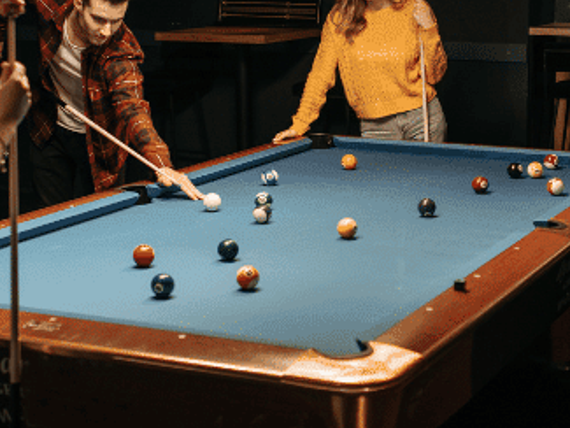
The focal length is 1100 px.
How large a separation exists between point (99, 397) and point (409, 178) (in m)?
1.82

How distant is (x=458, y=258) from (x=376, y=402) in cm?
83

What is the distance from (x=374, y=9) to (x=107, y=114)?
1.22 m

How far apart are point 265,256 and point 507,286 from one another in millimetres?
629

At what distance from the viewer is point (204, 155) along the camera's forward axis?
7.36 m

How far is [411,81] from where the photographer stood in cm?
443

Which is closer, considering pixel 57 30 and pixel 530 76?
pixel 57 30

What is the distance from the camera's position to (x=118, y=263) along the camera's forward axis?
2517 mm

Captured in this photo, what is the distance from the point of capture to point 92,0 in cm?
349

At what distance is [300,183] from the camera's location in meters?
3.47

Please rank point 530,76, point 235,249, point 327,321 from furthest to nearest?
point 530,76
point 235,249
point 327,321

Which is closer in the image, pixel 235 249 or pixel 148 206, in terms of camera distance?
pixel 235 249

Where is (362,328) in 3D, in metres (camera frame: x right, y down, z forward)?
(0.14, 0.21, 2.03)

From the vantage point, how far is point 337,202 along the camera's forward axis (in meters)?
3.18

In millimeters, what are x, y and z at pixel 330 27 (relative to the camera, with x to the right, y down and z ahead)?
(183, -751, 4412)

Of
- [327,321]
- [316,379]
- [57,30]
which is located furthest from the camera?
[57,30]

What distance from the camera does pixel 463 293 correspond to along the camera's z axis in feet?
7.01

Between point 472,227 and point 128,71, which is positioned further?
point 128,71

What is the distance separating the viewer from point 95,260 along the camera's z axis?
2.55 meters

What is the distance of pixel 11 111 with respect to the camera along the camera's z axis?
70.9 inches

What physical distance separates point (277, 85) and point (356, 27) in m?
2.80

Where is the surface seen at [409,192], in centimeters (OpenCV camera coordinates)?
(37, -7, 330)

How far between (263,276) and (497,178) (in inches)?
53.7
